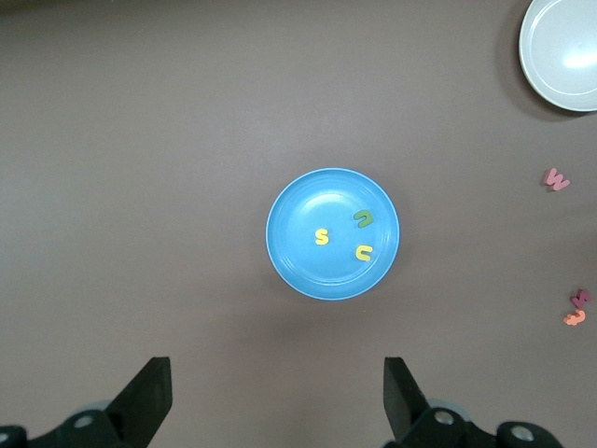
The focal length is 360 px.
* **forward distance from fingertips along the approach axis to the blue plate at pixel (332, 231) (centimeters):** 39
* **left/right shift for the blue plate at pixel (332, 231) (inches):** right: 2
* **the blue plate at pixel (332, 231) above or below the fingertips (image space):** above
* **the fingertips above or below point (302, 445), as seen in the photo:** above
